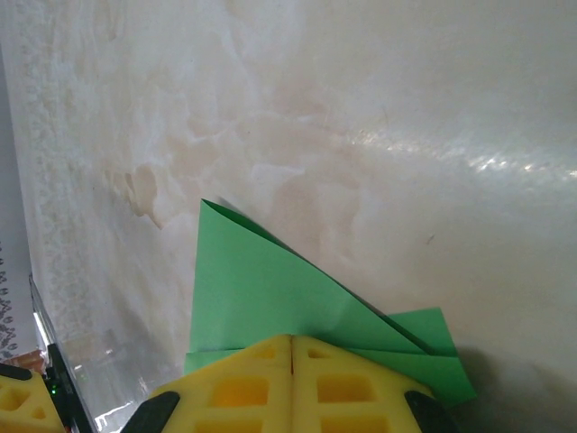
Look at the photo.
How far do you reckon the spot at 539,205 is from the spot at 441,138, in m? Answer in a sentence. The distance of the spot at 539,205 from the spot at 441,138 is about 0.018 metres.
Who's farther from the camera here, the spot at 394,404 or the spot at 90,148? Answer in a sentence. Given the spot at 394,404 and the spot at 90,148, the farther one from the lens is the spot at 90,148.
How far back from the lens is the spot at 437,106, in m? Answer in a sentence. The spot at 437,106 appears at a camera distance of 0.061 metres.
